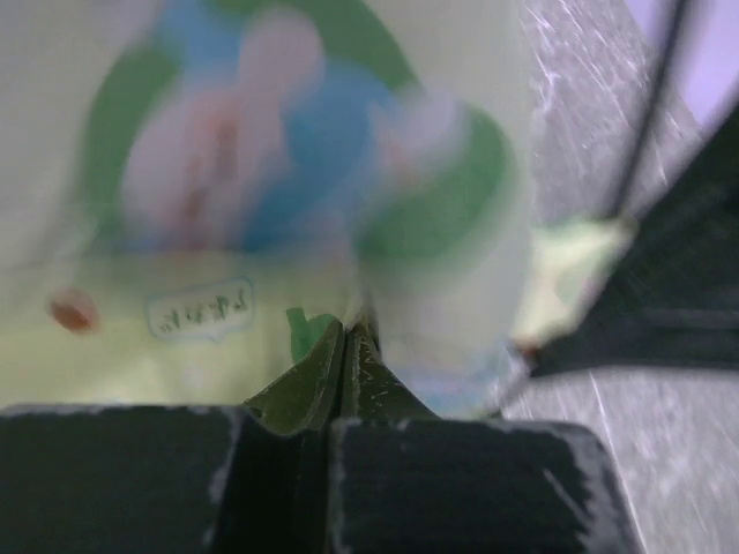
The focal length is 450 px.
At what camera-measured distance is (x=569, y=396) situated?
326mm

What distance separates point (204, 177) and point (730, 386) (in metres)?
0.505

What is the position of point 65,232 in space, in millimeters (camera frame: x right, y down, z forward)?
(-136, -21, 202)

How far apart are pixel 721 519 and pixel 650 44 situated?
1.788ft

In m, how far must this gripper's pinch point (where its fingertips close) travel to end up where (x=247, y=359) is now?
0.060

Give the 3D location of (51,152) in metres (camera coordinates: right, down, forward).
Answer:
(-0.144, -0.058, 0.203)

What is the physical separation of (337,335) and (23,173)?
172mm

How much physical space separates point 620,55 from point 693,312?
52.4cm

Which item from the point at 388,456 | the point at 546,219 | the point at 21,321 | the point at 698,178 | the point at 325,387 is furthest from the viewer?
the point at 546,219

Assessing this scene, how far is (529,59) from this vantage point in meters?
0.427

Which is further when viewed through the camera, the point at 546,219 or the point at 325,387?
the point at 546,219

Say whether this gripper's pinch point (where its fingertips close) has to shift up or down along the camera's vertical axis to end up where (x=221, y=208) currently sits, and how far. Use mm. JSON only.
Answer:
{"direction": "up", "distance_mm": 50}

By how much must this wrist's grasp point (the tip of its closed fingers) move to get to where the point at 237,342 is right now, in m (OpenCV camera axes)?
(-0.049, 0.008, 0.040)

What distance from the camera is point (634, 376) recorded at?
1.206ft

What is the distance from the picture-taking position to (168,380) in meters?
0.185

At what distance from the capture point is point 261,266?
0.197m

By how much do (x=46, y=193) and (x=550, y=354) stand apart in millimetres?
218

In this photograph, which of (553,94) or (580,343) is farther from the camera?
(553,94)

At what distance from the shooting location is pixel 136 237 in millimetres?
208

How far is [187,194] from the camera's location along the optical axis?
20.8 centimetres

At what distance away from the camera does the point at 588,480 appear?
3.1cm

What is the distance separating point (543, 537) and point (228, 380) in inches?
6.83

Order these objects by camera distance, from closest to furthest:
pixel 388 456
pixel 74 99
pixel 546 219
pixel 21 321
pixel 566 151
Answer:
pixel 388 456 → pixel 21 321 → pixel 74 99 → pixel 546 219 → pixel 566 151

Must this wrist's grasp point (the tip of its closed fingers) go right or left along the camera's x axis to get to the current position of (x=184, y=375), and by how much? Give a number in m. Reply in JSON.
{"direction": "left", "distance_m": 0.070}

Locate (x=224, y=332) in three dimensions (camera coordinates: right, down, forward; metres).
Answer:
(-0.060, 0.022, 0.190)

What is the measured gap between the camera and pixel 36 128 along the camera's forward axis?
20.1 centimetres

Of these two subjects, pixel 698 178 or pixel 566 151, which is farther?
pixel 566 151
